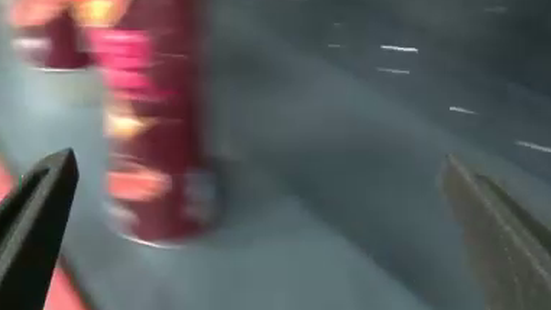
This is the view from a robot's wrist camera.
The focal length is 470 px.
Depth to the surface at (261, 31), please. (Unit: millimeters) Just the number.
=> 516
The surface at (349, 45): less than 200 mm from camera?
=> No.
Can you tell how far the surface at (167, 93) is from the camera, in millimeters? Just the number.
=> 233
Which is further off, the surface at (433, 106) or the surface at (125, 233)?
=> surface at (433, 106)
The surface at (383, 194) or the surface at (342, 0): which one is nearer the camera?
=> surface at (383, 194)
What's the 3D distance the surface at (383, 194) to the surface at (349, 45), in millimeters? Just the number.
=> 171
Could you work out the distance between the surface at (125, 233) and the surface at (433, 106), in millimeters? Just the number.
=> 270
